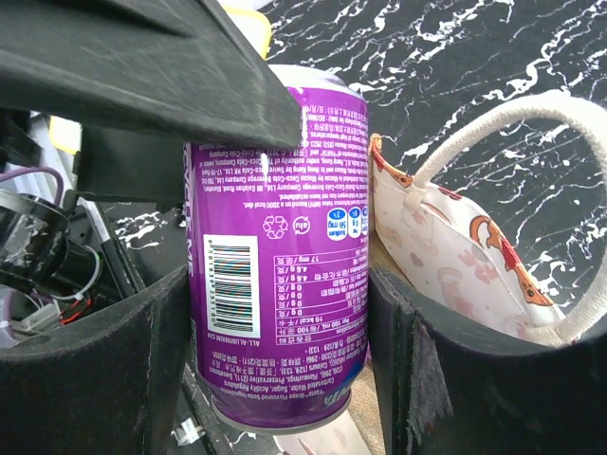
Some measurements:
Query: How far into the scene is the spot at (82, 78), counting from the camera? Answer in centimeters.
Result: 7.0 centimeters
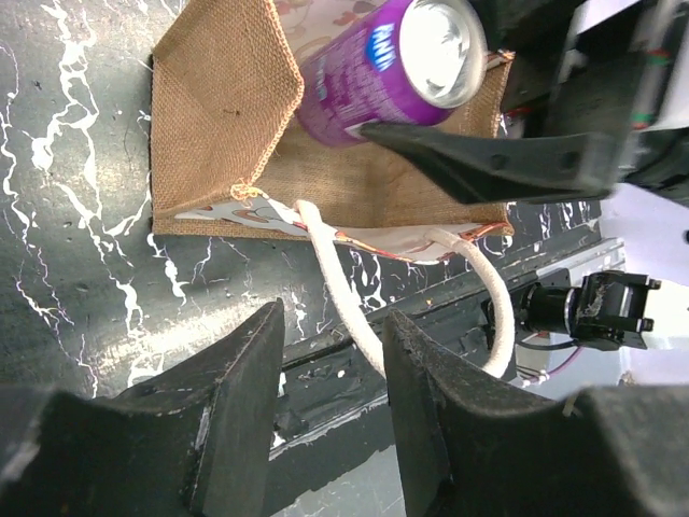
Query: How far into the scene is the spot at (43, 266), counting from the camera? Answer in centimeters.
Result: 26.9 centimeters
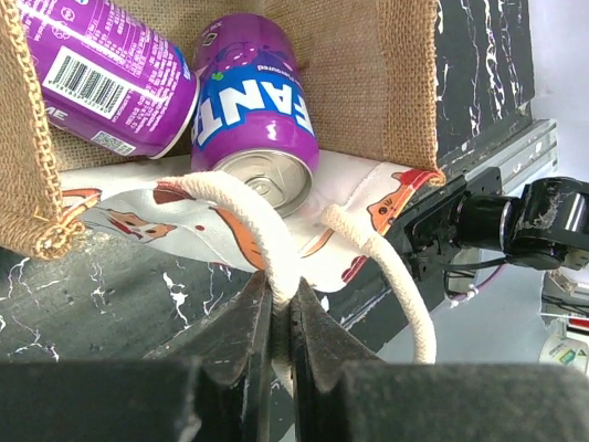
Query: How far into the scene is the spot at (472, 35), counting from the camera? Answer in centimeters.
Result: 50.0 centimeters
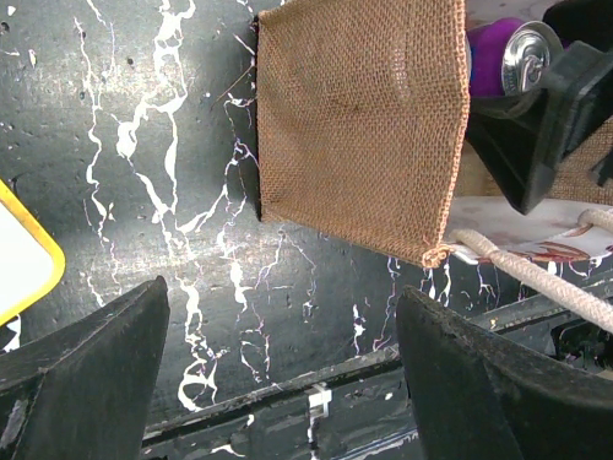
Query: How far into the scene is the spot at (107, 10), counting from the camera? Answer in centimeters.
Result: 26.2 centimeters
